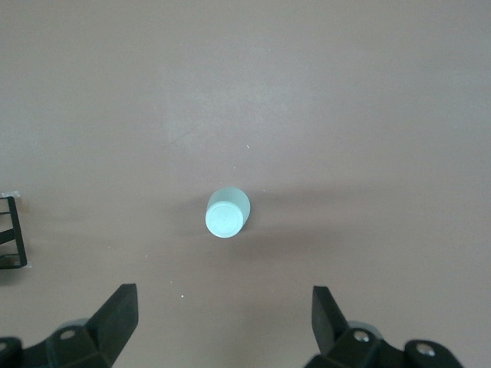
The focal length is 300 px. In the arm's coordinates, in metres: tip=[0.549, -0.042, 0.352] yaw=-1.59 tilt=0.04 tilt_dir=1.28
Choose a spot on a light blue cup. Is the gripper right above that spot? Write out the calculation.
Light blue cup: at (229, 205)
Where the gripper would land: (245, 199)
Offset right in the picture ~ -0.023 m
Offset up in the picture ~ 0.003 m
Picture right, in the arm's axes = (cos(yaw), sin(yaw)) = (cos(-1.59), sin(-1.59)) = (-0.019, -1.000)
Picture up, in the arm's axes = (-sin(yaw), cos(yaw)) = (1.000, -0.019)
Move = offset right * picture right + offset up * picture up = -0.023 * (-0.019, -1.000) + 0.003 * (1.000, -0.019) = (0.003, 0.023) m
Goal = tip + move = (0.549, -0.042) + (0.003, 0.023) = (0.552, -0.019) m
Distance to move = sqrt(0.003**2 + 0.023**2) = 0.023 m
Lined up (within 0.02 m)? 0.023 >= 0.02, so no
